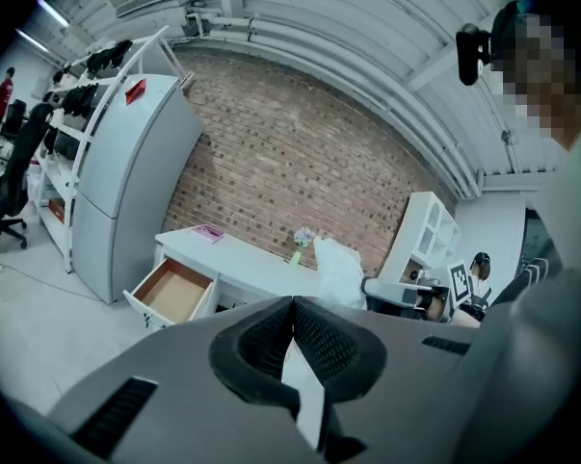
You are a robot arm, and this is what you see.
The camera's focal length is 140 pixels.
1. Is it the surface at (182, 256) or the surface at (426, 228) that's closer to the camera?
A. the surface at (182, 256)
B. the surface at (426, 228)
A
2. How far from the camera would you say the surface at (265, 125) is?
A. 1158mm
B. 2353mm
A
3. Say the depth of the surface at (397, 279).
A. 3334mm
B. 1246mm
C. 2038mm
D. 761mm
B
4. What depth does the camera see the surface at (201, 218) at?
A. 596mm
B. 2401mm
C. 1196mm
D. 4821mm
C
